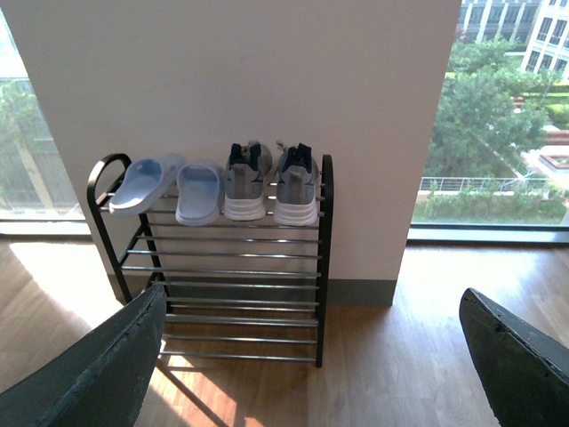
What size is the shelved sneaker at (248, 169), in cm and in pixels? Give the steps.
True span ≈ 15.7 cm
Edges: (245, 219), (250, 141)
Span in pixels = √((250 - 245)² + (219 - 141)²) = 78 px
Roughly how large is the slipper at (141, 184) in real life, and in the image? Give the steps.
True span ≈ 17.2 cm
Edges: (113, 213), (172, 154)
Span in pixels = √((172 - 113)² + (213 - 154)²) = 83 px
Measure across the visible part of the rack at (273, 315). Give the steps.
True span ≈ 51.3 cm
Edges: (108, 259), (328, 260)
Span in pixels = √((328 - 108)² + (260 - 259)²) = 220 px
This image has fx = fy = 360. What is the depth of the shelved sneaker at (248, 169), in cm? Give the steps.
Distance from the camera = focal length × true span / span in pixels = 360 × 15.7 / 78 = 72.5 cm
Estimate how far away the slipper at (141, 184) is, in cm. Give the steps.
Distance from the camera = focal length × true span / span in pixels = 360 × 17.2 / 83 = 74.6 cm
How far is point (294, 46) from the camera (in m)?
0.686
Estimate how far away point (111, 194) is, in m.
0.743
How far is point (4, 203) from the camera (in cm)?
136.8
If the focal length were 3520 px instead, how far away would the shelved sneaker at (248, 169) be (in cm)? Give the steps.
Distance from the camera = focal length × true span / span in pixels = 3520 × 15.7 / 78 = 708.5 cm
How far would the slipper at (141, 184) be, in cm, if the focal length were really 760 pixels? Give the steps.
Distance from the camera = focal length × true span / span in pixels = 760 × 17.2 / 83 = 157.5 cm
